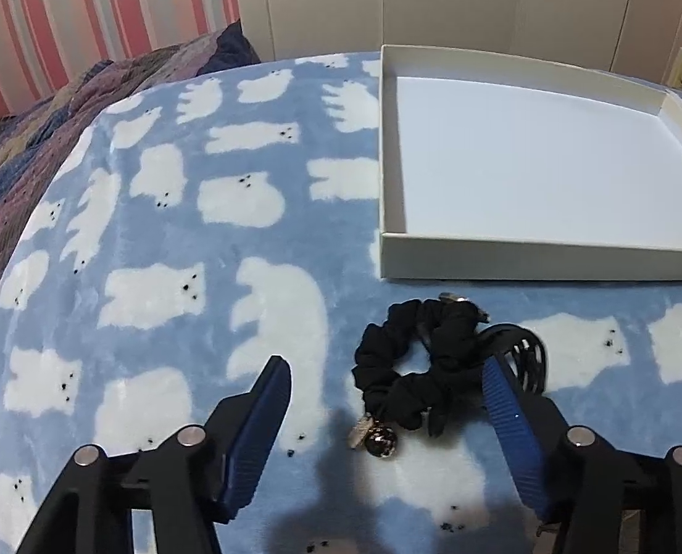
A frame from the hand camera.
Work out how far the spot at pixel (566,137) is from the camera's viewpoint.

In camera coordinates, the spot at pixel (566,137) has a depth of 0.262 m.

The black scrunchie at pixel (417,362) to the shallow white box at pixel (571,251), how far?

The Euclidean distance from the black scrunchie at pixel (417,362) to the shallow white box at pixel (571,251) measures 0.094 m.

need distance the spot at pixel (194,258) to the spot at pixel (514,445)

Measured point to point, the spot at pixel (194,258) and the spot at pixel (514,445) are 0.189 m apart.

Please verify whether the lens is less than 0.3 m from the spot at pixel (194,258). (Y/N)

Y.

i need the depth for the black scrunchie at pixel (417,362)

From the lens, the black scrunchie at pixel (417,362) is about 0.157 m away.

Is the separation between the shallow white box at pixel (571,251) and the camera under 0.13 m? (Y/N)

N.

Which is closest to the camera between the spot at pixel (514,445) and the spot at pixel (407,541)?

Out of the spot at pixel (514,445) and the spot at pixel (407,541), closest to the camera is the spot at pixel (514,445).

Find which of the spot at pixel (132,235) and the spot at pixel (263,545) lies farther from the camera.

Of the spot at pixel (132,235) and the spot at pixel (263,545), the one with the larger depth is the spot at pixel (132,235).

